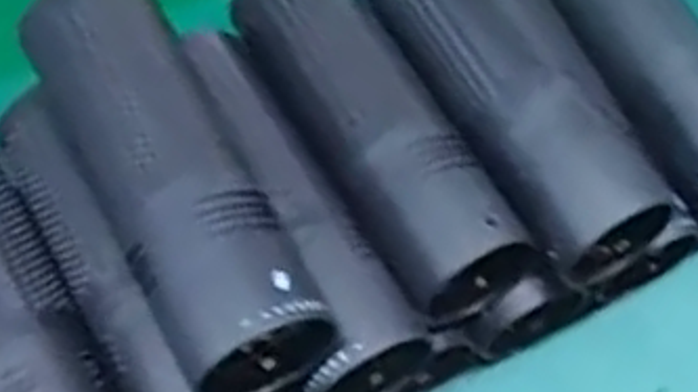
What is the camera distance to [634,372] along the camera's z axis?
21.32 inches

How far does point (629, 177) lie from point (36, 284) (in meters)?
0.23

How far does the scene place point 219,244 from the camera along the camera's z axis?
41.9cm

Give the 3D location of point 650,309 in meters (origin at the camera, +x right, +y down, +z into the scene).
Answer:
(0.139, 0.052, 0.555)

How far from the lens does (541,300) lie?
0.51m

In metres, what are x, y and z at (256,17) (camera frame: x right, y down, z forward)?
(-0.038, -0.075, 0.538)

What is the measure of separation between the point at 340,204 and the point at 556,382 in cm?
13.7

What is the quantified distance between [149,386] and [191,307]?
0.194ft

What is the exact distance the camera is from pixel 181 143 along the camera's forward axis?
0.44 metres

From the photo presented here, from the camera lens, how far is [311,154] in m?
0.50

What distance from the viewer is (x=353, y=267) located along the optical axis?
47.9 centimetres

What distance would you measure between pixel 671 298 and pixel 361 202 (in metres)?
0.17

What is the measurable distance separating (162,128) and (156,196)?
25mm

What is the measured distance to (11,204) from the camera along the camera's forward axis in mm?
505

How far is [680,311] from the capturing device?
55.4 centimetres

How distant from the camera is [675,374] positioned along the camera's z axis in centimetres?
53.9

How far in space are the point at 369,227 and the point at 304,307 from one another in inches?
2.79

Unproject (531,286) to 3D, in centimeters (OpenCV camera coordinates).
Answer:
(7.7, 3.8, 51.2)
